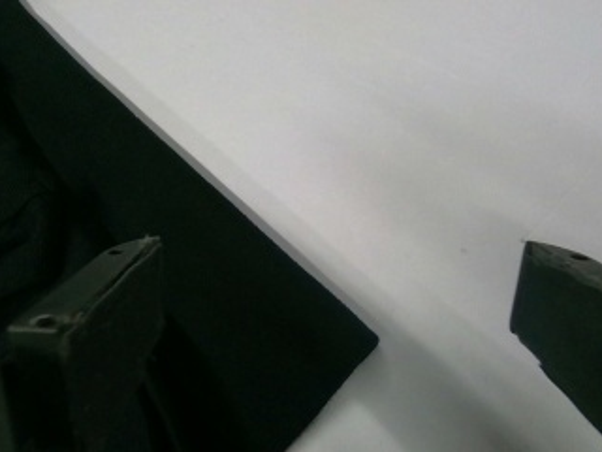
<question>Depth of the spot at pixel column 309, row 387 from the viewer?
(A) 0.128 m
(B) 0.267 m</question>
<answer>(A)</answer>
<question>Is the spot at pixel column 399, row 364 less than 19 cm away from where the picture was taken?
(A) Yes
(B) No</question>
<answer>(A)</answer>
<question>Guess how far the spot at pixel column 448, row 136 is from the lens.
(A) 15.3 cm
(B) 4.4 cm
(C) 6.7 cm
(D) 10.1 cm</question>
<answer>(A)</answer>
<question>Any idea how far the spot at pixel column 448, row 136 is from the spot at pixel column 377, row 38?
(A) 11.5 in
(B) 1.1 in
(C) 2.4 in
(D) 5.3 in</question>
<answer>(C)</answer>
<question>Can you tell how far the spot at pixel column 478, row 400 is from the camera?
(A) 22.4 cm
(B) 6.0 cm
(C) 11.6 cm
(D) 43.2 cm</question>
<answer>(C)</answer>
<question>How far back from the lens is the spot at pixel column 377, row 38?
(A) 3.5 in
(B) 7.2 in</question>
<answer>(B)</answer>
